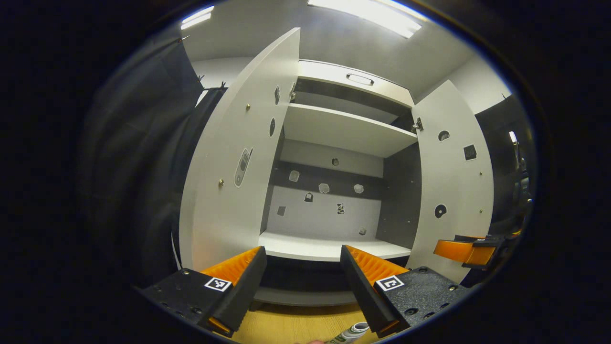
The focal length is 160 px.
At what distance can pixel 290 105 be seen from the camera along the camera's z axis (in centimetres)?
41.2

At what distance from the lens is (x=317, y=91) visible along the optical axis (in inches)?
20.10

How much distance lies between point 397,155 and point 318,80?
470 millimetres

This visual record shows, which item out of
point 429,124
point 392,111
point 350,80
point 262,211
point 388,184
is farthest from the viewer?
point 388,184

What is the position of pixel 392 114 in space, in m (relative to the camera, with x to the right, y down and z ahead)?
(0.387, -0.302, 0.539)

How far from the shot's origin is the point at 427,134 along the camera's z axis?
36.3 cm

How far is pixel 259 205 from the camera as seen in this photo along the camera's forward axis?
27.4 centimetres

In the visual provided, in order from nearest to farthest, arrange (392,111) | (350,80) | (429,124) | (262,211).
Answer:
(262,211), (429,124), (350,80), (392,111)

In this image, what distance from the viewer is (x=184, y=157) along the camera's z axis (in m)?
0.653

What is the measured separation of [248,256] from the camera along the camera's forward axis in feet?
0.380

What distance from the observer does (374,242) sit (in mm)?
519

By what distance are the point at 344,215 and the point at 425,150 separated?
43.8 cm

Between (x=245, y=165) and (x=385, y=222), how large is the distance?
62.5cm

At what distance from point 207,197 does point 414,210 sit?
0.553 metres

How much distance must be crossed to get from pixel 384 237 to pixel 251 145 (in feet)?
2.117

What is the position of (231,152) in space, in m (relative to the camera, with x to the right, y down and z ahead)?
(-0.070, -0.025, 0.133)

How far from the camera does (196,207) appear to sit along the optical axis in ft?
0.283

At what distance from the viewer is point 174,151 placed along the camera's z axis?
23.70 inches

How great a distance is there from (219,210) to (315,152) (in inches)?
22.55

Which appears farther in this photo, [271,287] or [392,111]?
[392,111]

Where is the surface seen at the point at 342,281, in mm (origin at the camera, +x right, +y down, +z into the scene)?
(147, 470, 447)

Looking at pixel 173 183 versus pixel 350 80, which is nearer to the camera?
pixel 350 80
